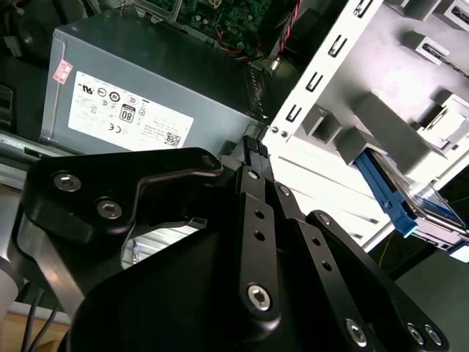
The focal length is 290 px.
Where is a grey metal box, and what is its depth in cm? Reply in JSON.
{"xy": [163, 66], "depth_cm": 19.8}
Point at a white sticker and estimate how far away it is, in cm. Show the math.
Location: (108, 113)
Edge pixels: (72, 98), (183, 144)
Size in the image = √((183 - 72)² + (144 - 98)²) = 120 px
True size ≈ 7.8 cm
Depth = focal length × true size / size in the image = 290 × 7.8 / 120 = 18.9 cm
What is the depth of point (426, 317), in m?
0.09
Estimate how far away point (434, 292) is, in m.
1.69
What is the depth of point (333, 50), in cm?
15.9
